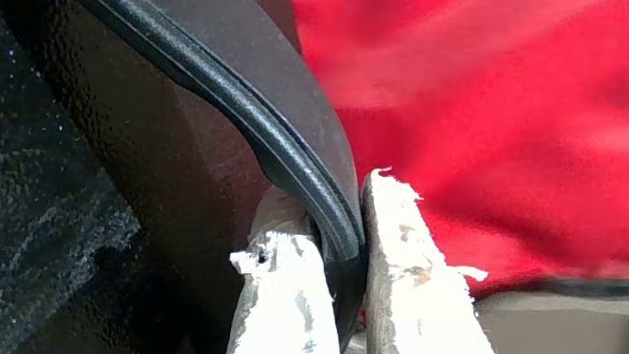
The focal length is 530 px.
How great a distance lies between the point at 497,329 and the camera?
1.098 ft

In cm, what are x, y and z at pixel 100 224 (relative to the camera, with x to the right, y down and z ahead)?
(-3.9, 0.9, 9.6)

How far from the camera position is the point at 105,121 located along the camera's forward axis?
97 millimetres

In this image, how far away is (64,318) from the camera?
91 mm

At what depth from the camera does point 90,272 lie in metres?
0.095

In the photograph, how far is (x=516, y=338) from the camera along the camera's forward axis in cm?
33.0

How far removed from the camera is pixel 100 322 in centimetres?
9.8

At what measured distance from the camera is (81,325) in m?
0.094

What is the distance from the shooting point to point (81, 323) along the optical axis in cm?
9.4

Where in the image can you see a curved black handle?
[227, 71]
